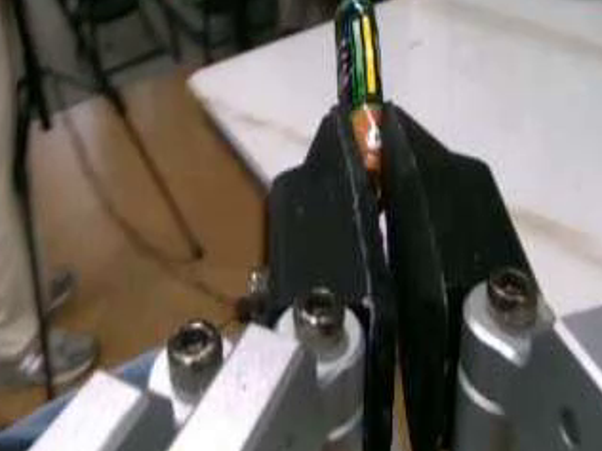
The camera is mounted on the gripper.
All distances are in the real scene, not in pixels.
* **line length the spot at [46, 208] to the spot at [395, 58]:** 1781 mm
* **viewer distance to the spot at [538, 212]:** 561 mm
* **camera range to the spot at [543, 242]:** 531 mm
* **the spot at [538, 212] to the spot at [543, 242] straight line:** 37 mm
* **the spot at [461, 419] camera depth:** 93 mm
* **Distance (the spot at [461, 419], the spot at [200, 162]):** 2282 mm
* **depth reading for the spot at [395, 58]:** 838 mm
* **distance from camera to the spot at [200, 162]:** 2331 mm
